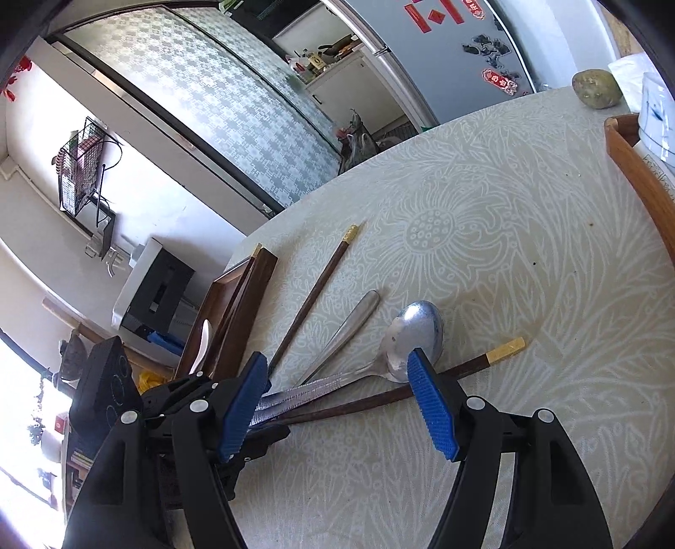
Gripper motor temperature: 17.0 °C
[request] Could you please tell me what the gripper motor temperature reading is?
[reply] The gripper motor temperature is 17.0 °C.
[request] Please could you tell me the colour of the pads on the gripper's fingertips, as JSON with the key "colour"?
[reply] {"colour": "blue"}
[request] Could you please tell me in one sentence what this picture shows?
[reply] A gripper is positioned over a patterned table with some cutlery and chopsticks lying on it, in a home setting.
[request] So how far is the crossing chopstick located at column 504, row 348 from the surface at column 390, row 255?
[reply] The surface at column 390, row 255 lies at a distance from the crossing chopstick located at column 504, row 348 of about 0.128 m.
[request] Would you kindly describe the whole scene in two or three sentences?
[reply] A table with a pale floral-patterned surface holds a metal spoon, another metal utensil and dark chopsticks, with wooden trays near its edges. A black gripper reaches in from the bottom of the view. Behind the table are a fridge with red decorations, a patterned glass partition and a doorway leading to a room with a counter.
